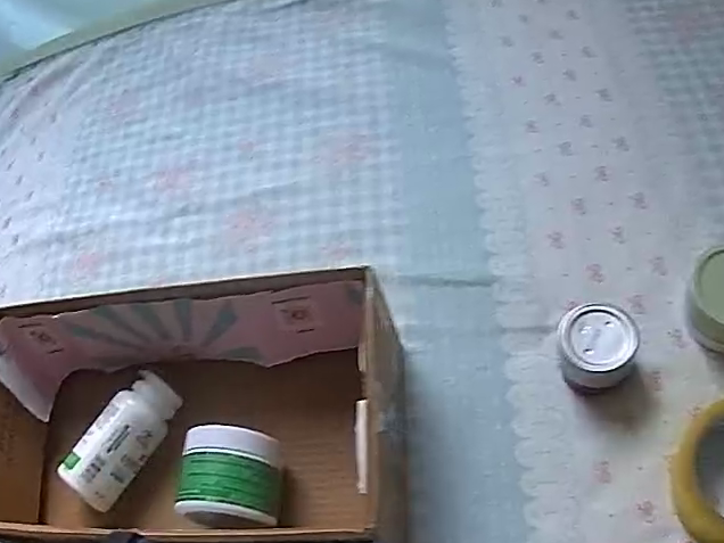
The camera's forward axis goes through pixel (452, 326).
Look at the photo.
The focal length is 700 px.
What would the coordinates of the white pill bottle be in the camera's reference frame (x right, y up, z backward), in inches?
(-9.4, -2.6, -18.0)
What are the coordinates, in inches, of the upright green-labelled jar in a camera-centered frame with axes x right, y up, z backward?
(-5.6, -3.2, -16.3)
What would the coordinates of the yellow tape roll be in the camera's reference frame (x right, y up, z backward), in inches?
(5.8, -3.4, -15.9)
